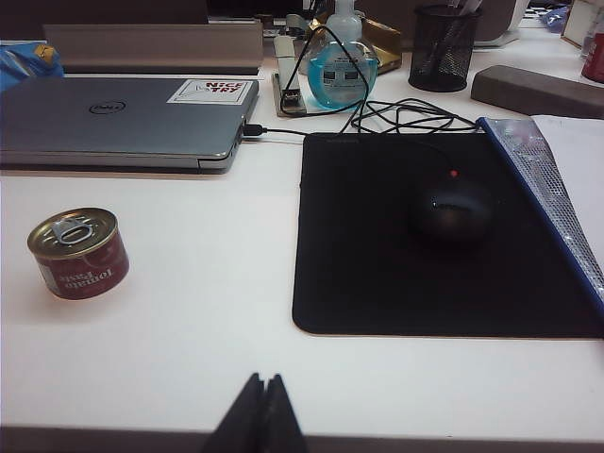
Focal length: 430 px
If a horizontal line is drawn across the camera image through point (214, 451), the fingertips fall above it.
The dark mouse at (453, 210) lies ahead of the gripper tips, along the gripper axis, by 21.5 cm.
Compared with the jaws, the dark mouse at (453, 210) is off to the right.
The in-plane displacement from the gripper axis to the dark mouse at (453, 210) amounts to 11.2 cm to the right and 7.5 cm down.
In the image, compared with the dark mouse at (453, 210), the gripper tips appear lower.
